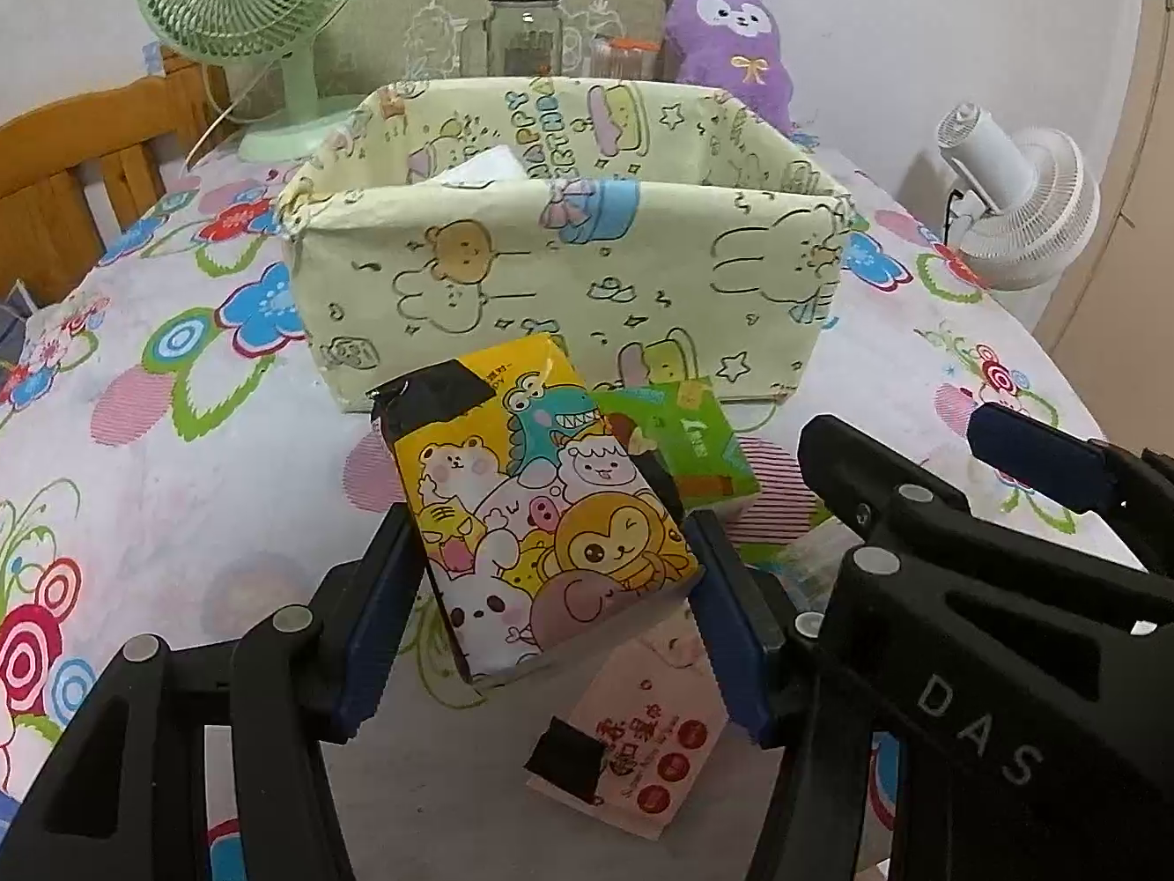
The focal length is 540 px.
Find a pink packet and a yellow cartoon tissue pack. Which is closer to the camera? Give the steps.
Pink packet: pixel (653, 707), depth ~ 12.7 cm
Yellow cartoon tissue pack: pixel (555, 549), depth ~ 9.9 cm
Depths: 9.9 < 12.7
Answer: yellow cartoon tissue pack
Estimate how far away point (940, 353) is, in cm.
25.3
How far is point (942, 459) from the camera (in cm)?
19.9
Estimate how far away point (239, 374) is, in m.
0.23
